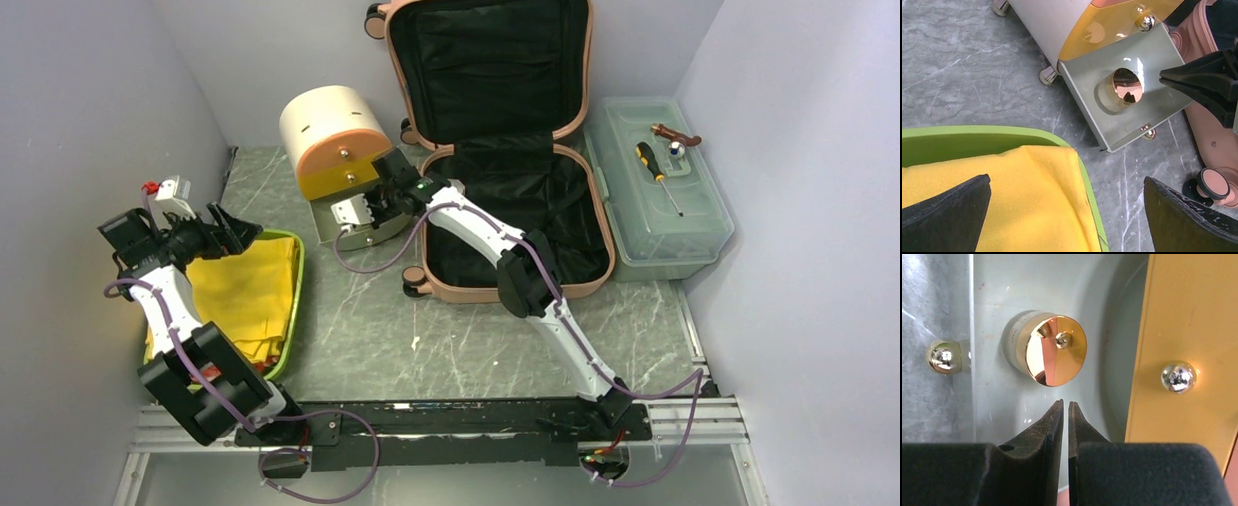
### How far should I advance the hand so its fingertips are level with the yellow cloth at pixel (x=1019, y=210) (inches)?
1.3 inches

### Must the end effector translate rightward to align with the yellow cloth at pixel (x=1019, y=210)? Return a boolean.
false

### Is the green tray at pixel (x=938, y=139) leftward or rightward of the gripper?
left

### how far ahead of the gripper tips is the green tray at pixel (x=938, y=139) along its axis
Answer in inches.
3.0 inches

